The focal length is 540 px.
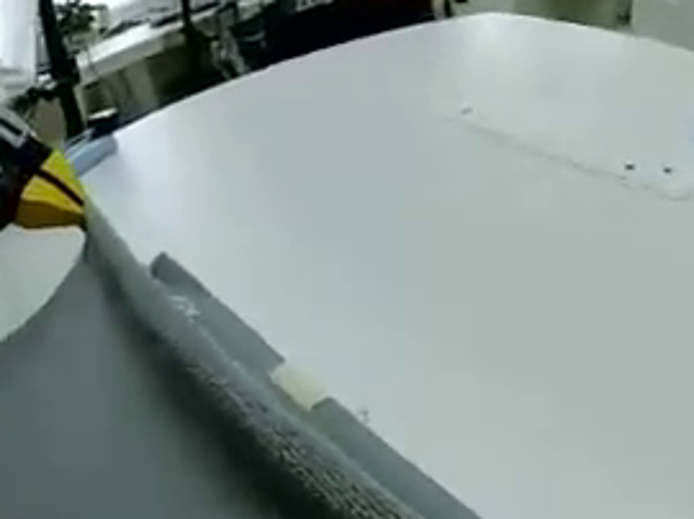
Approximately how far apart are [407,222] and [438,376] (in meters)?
0.152

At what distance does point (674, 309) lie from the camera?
26.4cm

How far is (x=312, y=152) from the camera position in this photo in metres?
0.527

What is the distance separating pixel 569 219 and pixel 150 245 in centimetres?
33.1

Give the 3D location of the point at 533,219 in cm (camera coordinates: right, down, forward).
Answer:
(12.7, -3.0, 36.1)

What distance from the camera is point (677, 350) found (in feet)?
0.781

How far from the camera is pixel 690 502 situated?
0.554ft

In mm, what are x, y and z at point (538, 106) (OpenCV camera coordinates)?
(199, -175, 559)

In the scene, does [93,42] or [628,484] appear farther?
[93,42]

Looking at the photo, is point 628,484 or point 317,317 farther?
point 317,317

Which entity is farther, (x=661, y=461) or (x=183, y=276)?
(x=183, y=276)

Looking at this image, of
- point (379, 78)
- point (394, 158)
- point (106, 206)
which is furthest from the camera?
point (379, 78)

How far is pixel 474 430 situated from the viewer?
225 mm

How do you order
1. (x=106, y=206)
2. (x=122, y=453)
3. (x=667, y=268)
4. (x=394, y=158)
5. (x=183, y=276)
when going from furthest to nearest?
(x=106, y=206) → (x=394, y=158) → (x=183, y=276) → (x=667, y=268) → (x=122, y=453)

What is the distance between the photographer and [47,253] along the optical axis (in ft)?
1.616

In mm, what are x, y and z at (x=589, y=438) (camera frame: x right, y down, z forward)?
(104, 77, 208)

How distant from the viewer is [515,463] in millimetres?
206

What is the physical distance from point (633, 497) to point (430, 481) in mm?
84

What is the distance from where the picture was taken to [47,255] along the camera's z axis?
0.487m

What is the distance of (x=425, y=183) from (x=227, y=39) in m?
2.150

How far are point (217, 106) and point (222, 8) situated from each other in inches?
67.58

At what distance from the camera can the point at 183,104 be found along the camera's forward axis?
832 mm

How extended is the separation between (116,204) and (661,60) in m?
0.790
